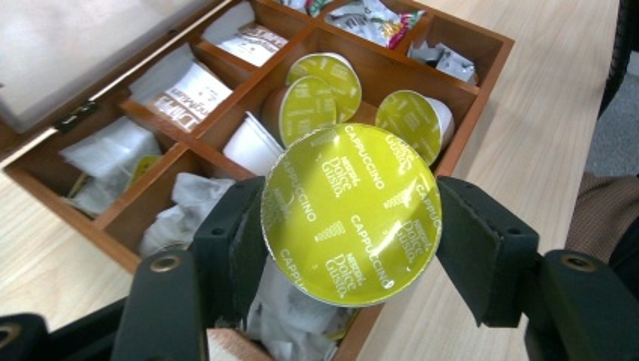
I'd like to know which is nearer the camera: the white sachets at pixel (187, 94) or the yellow-green capsule at pixel (350, 215).
Answer:
The yellow-green capsule.
the camera and pixel (427, 54) more than 0.1 metres apart?
Answer:
Yes.
How far away from the viewer does pixel (338, 333) sit (m)?
Answer:
~0.151 metres.
What is the depth value of pixel (246, 80) (m)?
Answer:
~0.203 metres.
